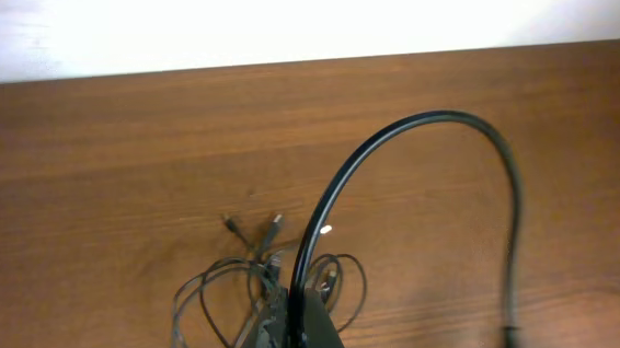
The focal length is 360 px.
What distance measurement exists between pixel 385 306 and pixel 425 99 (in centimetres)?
32.7

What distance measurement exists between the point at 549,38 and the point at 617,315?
46.3 centimetres

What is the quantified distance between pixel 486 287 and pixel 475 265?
0.097 feet

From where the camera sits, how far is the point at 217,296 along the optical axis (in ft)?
1.35

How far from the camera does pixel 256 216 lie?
45.6cm

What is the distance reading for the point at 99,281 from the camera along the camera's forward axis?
399 millimetres

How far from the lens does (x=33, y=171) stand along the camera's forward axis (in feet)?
1.44

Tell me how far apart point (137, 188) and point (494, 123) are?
0.54 meters

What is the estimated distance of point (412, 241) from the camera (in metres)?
0.47

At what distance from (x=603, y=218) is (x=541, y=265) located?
138mm

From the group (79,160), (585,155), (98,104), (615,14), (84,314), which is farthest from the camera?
(615,14)

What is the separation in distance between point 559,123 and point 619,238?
0.19m

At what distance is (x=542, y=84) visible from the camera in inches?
24.23

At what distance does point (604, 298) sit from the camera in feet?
1.55

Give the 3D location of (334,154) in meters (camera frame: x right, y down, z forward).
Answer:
(0.035, -0.027, 0.507)

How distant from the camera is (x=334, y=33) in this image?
531 mm

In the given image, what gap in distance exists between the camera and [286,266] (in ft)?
1.43

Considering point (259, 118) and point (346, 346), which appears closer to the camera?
point (346, 346)

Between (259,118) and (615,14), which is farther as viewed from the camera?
(615,14)

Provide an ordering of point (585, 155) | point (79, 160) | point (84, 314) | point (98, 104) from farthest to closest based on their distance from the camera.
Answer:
point (585, 155)
point (98, 104)
point (79, 160)
point (84, 314)

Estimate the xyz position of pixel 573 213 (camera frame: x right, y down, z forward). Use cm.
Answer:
(38.4, 5.9, 52.0)

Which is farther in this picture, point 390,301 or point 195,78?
point 195,78

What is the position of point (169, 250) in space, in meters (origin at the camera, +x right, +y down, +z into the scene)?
(-0.170, 0.092, 0.424)
